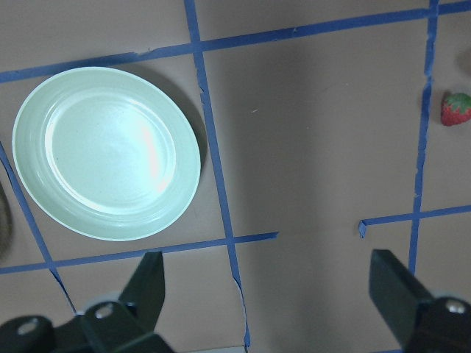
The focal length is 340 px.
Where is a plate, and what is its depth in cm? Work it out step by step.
Pixel: (107, 152)
Opposite edges: (38, 86), (174, 221)
Size in pixels = √((174 - 38)² + (221 - 86)²) = 192 px
Real size ≈ 19.6 cm
Distance = focal length × real size / size in pixels = 340 × 19.6 / 192 = 34.7 cm
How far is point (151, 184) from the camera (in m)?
0.40
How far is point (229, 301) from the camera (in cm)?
48.3
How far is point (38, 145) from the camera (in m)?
0.37
